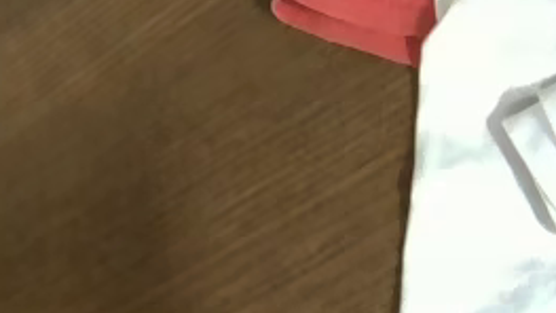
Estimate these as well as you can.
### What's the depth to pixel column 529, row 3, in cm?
~20.3 cm.

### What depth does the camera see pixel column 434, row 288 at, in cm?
~19.7 cm.

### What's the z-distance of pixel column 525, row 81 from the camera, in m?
~0.202 m.

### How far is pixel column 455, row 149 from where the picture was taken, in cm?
~20.5 cm.

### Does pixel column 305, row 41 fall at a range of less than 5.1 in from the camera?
No.

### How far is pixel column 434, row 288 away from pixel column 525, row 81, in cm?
~6.0 cm.

